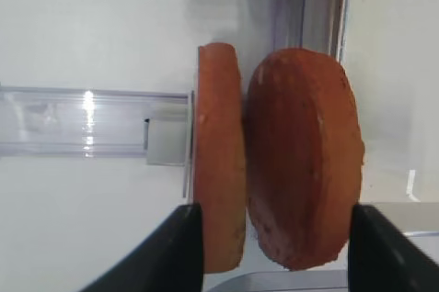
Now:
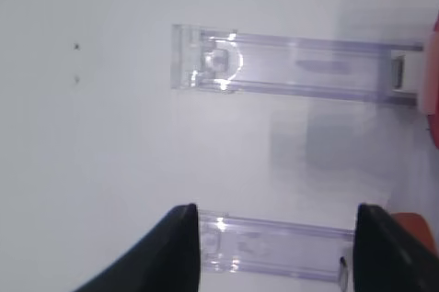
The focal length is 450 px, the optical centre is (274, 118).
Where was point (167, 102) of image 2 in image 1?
out of view
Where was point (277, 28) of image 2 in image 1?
out of view
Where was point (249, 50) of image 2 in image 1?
out of view
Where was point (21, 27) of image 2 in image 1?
out of view
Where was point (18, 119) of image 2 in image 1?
out of view
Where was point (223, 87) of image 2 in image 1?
out of view
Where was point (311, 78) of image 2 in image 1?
out of view
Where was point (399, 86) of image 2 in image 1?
out of view
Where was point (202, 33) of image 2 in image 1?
out of view
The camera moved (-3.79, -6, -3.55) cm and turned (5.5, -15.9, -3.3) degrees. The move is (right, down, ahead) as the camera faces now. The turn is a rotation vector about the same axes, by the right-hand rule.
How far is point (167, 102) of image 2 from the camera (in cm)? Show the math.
Match in image 1: out of view, so can't triangulate
Depth: about 27.7 cm
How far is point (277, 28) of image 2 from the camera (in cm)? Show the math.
Match in image 1: out of view, so can't triangulate
Depth: about 26.4 cm
